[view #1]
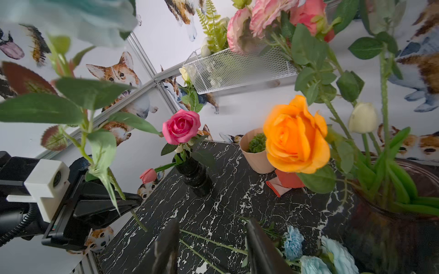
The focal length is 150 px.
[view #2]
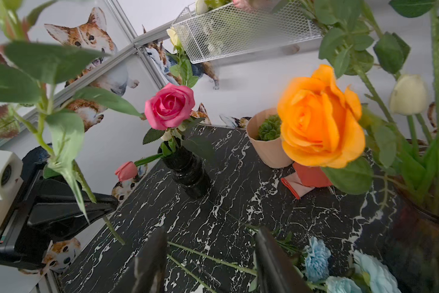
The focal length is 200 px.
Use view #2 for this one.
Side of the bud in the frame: right.
